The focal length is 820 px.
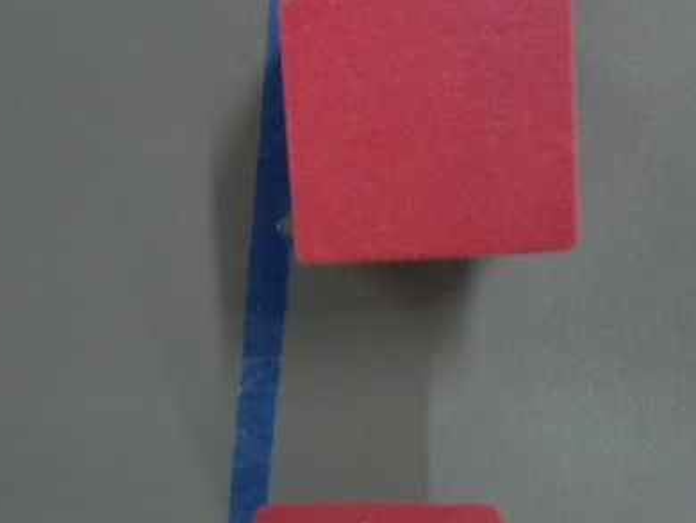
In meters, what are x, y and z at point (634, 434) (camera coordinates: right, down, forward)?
(0.070, 0.042, 0.206)

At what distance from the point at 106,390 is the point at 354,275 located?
0.224ft

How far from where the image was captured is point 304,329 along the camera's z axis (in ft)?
0.660

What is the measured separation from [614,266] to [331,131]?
0.090 meters

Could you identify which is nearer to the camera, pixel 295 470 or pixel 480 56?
pixel 480 56

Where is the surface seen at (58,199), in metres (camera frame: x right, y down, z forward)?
(-0.070, -0.015, 0.196)

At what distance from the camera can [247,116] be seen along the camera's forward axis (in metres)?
0.192

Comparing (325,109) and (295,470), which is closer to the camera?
(325,109)

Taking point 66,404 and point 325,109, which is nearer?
point 325,109

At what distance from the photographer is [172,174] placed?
0.638 ft

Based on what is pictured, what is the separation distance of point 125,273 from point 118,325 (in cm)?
1.3

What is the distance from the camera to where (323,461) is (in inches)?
8.16

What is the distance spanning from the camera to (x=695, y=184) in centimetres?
19.5

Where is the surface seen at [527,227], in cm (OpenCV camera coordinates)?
(3.1, -0.6, 14.5)

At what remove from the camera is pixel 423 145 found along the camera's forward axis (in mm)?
143

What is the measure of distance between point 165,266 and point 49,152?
0.128 feet

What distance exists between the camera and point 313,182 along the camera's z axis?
144 mm

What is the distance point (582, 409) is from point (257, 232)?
0.090 meters

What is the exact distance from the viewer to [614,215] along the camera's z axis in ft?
0.645

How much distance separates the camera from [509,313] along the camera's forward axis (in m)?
0.200

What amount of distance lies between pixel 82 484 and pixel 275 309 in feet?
0.221
